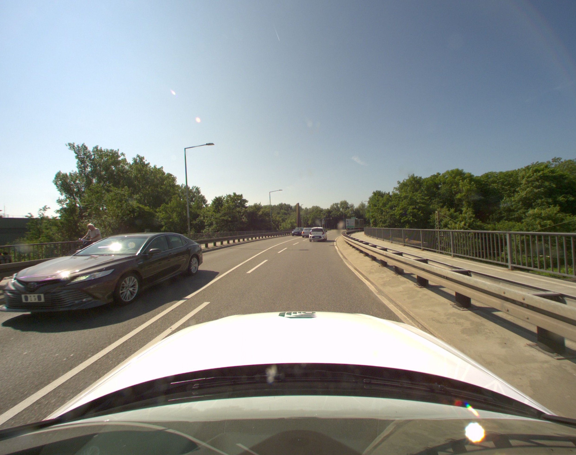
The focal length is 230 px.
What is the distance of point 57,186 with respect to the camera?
5851cm

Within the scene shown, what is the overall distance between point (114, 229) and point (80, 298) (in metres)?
48.3

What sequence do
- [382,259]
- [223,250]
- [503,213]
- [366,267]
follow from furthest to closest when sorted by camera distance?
1. [503,213]
2. [223,250]
3. [366,267]
4. [382,259]

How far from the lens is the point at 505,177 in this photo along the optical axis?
5877cm

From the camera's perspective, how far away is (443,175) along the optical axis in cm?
6525

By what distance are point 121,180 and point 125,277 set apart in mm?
70715

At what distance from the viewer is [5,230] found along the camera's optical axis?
7479 cm

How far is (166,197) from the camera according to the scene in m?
68.5

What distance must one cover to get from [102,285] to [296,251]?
1059cm

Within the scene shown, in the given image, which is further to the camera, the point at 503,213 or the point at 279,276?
the point at 503,213

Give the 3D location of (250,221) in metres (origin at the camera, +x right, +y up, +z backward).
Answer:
(-6.95, 1.08, -42.32)

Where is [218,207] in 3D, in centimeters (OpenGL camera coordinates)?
(-1358, 396, -4492)

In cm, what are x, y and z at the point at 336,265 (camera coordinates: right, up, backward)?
(193, -149, -895)

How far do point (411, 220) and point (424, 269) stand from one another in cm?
5147

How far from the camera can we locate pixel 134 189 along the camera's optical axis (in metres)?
64.8

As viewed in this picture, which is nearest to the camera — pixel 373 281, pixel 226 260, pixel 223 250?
pixel 373 281

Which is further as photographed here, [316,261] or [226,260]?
[226,260]

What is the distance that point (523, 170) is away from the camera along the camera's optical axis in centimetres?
6100

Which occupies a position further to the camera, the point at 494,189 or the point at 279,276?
the point at 494,189

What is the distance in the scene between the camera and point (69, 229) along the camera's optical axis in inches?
1409

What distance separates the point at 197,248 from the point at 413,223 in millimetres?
51739

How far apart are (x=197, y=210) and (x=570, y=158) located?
9961 centimetres

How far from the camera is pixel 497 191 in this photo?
200ft
